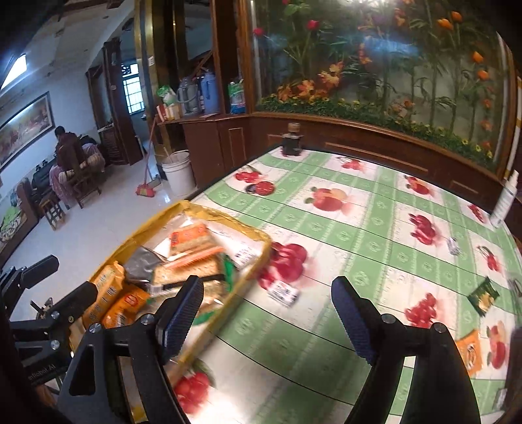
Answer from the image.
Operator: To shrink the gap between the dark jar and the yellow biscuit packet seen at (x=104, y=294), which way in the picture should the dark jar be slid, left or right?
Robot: left
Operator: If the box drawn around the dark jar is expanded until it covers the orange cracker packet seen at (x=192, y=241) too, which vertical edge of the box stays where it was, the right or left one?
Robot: right
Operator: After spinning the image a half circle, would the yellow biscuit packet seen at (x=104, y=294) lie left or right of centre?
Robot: right
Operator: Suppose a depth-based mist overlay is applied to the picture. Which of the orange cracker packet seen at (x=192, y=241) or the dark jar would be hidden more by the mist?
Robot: the dark jar
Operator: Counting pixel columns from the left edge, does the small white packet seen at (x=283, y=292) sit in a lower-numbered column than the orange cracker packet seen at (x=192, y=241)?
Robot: no
